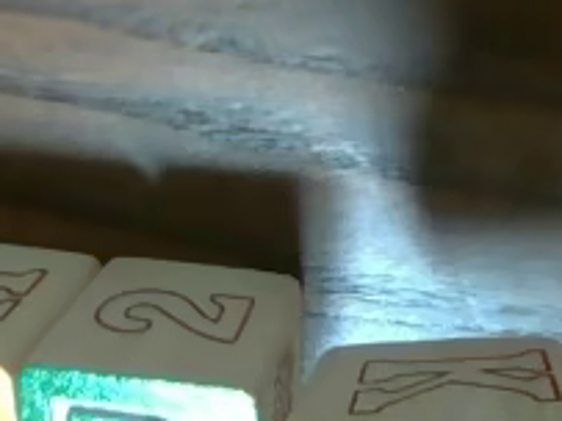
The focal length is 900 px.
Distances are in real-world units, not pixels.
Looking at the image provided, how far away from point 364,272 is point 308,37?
36 mm

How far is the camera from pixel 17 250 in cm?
14.4

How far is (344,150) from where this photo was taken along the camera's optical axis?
0.128 m

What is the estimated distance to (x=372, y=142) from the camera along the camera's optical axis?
0.127 meters

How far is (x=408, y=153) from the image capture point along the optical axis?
0.414 ft

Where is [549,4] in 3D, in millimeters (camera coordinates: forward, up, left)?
(114, 27, -35)

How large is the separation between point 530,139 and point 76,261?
7.0 cm

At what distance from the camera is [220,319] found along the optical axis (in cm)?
12.7

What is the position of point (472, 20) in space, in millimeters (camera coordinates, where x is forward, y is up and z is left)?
(117, 25, -26)

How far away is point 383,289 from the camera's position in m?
0.135

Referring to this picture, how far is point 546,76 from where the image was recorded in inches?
4.63

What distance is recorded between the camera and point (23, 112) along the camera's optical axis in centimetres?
13.7

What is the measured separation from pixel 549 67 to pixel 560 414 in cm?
5.4

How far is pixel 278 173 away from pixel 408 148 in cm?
1.9

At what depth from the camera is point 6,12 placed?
0.131m

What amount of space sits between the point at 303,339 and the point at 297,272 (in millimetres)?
10

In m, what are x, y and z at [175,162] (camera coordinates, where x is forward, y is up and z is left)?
(0.134, 0.007, 0.015)
